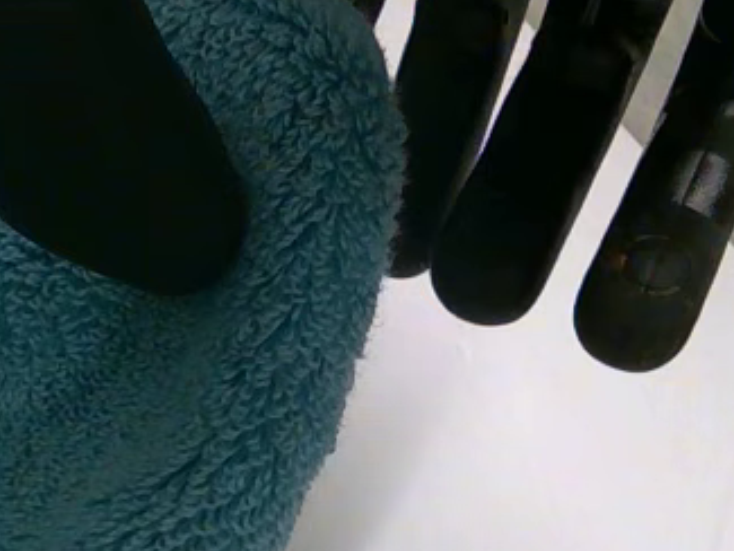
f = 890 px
the spot at pixel (468, 436) camera depth:
33.8 cm
the spot at pixel (689, 522) camera depth:
39.9 cm
the spot at pixel (400, 506) camera depth:
29.5 cm
the spot at pixel (732, 355) camera depth:
54.4 cm
the spot at pixel (572, 536) camera depth:
34.1 cm
